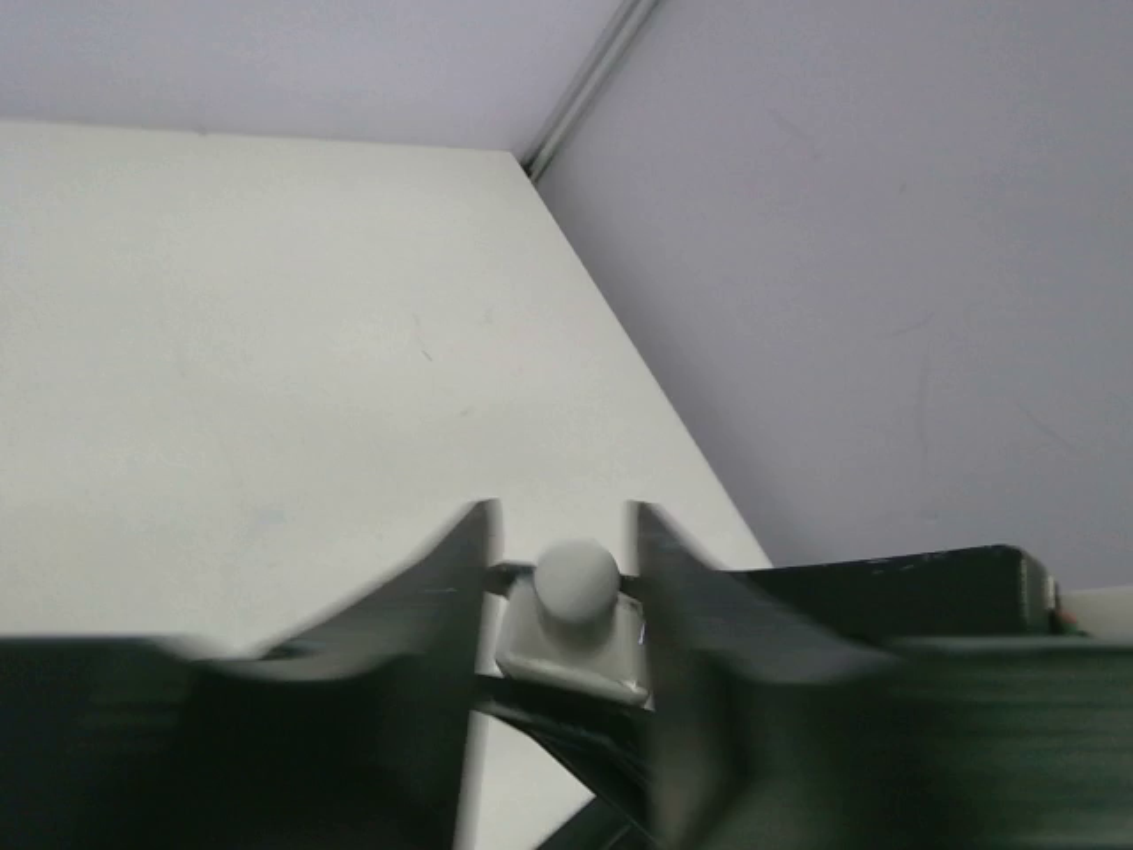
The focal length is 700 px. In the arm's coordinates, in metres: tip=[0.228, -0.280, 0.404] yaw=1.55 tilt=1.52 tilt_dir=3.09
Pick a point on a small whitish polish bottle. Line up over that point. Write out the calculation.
Small whitish polish bottle: pixel (572, 633)
Going straight down, the gripper lands at: (230, 786)
Offset right in the image ≈ 0.008 m
Offset up in the image ≈ -0.022 m (measured parallel to the ground, though from here the point appears above the landing spot)
Image right, in the arm's axes = (cos(yaw), sin(yaw)) = (cos(1.55), sin(1.55)) = (0.021, 1.000)
Image up, in the arm's axes = (-sin(yaw), cos(yaw)) = (-1.000, 0.021)
Move = offset right · image right + offset up · image up = 0.008 · (0.021, 1.000) + (-0.022) · (-1.000, 0.021) = (0.022, 0.008) m
New position = tip + move = (0.228, -0.280) + (0.022, 0.008) = (0.250, -0.272) m
Distance to move = √(0.022² + 0.008²) = 0.023 m
Already lined up (within 0.02 m)? 0.023 ≥ 0.02, so no
